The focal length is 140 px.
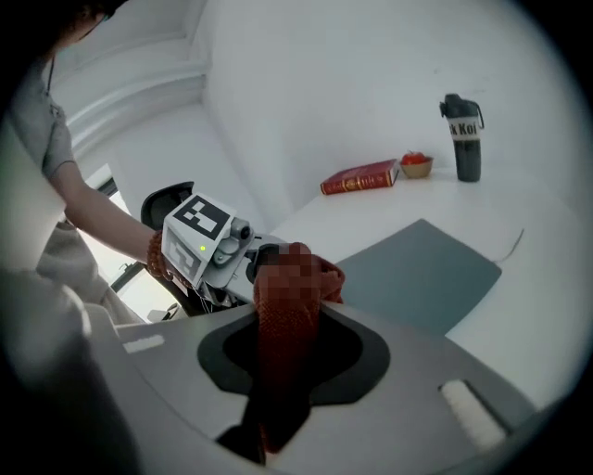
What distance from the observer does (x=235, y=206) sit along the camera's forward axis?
4.435ft

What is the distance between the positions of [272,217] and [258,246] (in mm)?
1208

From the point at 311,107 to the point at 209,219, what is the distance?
2.309 feet

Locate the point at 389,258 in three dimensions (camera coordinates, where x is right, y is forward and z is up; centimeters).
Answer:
(13.2, 17.6, -3.4)

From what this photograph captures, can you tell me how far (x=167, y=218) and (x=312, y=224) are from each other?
33.5 centimetres

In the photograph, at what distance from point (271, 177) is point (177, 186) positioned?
676 mm

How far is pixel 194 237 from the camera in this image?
0.406 feet

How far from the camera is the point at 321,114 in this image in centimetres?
52.0

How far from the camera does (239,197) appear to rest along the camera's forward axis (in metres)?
1.373

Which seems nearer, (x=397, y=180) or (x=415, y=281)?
(x=415, y=281)

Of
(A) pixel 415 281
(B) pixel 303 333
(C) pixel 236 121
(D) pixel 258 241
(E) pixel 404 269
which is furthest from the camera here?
(C) pixel 236 121

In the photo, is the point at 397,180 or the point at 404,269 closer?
the point at 404,269

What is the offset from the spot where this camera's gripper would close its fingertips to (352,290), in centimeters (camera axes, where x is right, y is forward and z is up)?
(7.8, 5.6, -1.9)

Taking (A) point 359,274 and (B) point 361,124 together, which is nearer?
(A) point 359,274

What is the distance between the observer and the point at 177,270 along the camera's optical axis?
144 millimetres

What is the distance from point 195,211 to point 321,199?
0.476 m

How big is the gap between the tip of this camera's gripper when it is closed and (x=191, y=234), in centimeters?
11.5

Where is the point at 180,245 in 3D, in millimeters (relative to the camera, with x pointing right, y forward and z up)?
(-122, 122, -12)

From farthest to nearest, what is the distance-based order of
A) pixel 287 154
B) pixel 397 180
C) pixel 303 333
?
pixel 287 154
pixel 397 180
pixel 303 333

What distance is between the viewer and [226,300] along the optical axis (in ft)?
0.528

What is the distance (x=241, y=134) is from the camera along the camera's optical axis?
0.943 m

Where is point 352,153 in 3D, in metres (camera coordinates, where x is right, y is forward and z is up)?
(0.252, 0.555, 0.362)

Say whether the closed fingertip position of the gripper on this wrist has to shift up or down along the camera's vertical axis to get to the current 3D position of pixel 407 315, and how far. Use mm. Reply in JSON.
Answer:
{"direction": "down", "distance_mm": 31}

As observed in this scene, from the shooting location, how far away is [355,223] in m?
0.307

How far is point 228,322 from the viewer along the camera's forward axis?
0.064m

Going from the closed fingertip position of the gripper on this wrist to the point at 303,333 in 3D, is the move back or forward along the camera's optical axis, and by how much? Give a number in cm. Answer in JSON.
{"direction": "back", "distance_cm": 3.8}

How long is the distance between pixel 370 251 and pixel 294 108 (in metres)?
0.774
